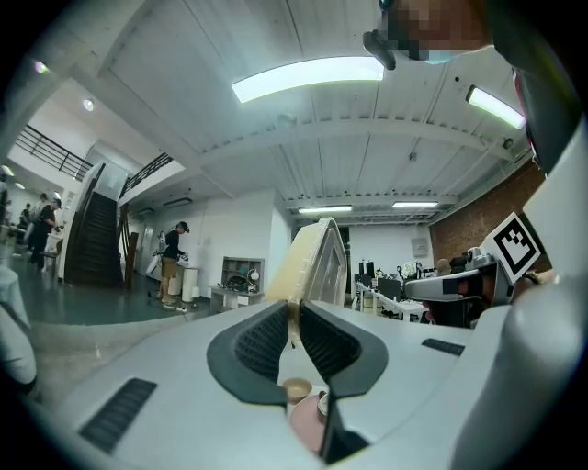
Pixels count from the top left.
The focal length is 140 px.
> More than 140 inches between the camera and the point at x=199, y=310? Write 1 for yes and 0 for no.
0
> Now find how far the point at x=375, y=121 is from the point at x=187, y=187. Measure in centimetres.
432.0 centimetres
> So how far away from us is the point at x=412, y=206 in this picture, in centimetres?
306.3 centimetres
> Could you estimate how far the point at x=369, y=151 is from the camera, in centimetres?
206.7 centimetres
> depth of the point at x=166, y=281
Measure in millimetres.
2308 millimetres
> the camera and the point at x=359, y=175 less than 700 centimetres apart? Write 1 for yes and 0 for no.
1
